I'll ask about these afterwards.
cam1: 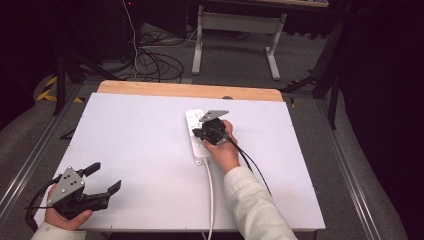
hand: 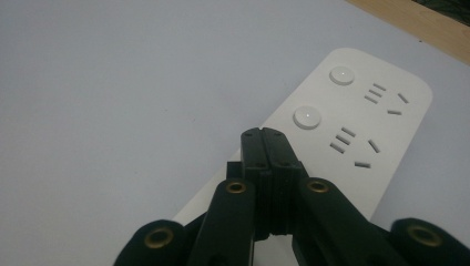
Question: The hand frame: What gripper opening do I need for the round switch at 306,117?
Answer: 0.6 inches

